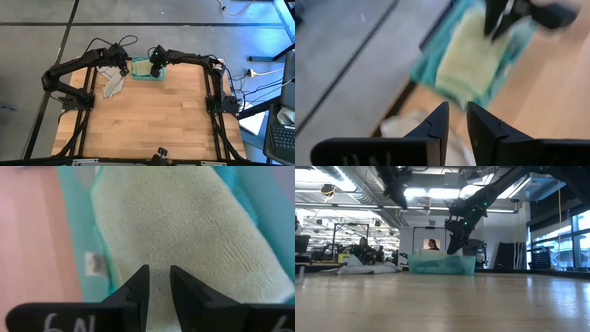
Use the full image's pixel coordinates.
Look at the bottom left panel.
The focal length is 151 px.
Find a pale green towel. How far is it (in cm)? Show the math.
Position in the image: (185, 226)
Endpoints: (109, 257), (249, 217)
Size in pixels = √((249 − 109)² + (257 − 217)²) = 146 px
True size ≈ 12.1 cm
Depth = focal length × true size ÷ size in pixels = 151 × 12.1 ÷ 146 = 12.5 cm
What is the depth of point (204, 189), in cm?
11.4
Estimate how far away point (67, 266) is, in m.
0.199
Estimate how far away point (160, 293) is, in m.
0.115
